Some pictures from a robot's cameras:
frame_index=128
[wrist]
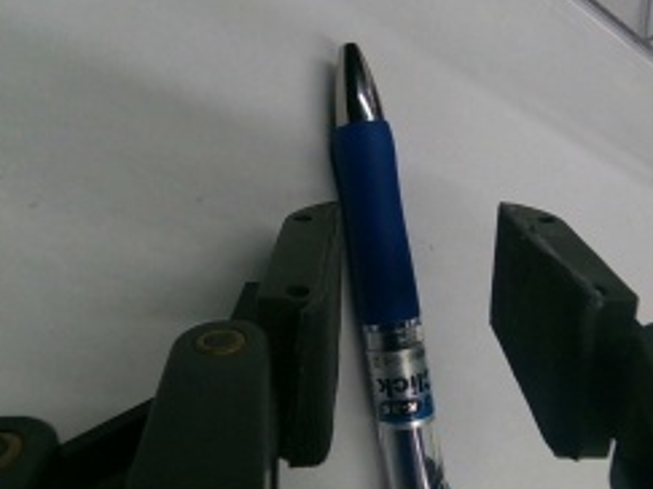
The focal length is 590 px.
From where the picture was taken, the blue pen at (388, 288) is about 10.0 centimetres away.
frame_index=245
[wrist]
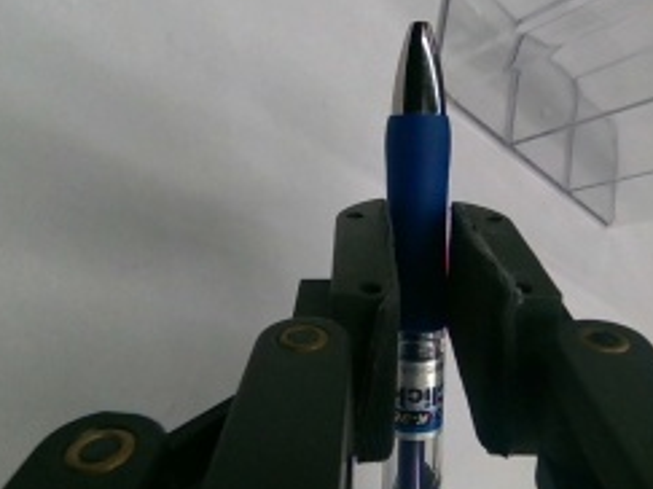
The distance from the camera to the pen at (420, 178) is 9.9 centimetres.
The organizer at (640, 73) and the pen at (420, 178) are 11.6 centimetres apart.
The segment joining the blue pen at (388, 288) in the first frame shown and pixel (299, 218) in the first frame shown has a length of 2.0 centimetres.
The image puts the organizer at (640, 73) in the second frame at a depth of 17.2 centimetres.
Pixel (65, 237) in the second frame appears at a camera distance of 11.8 centimetres.
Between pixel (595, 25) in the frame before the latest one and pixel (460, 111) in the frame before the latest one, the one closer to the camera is pixel (460, 111) in the frame before the latest one.
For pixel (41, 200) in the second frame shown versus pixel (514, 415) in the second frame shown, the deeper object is pixel (41, 200) in the second frame shown.
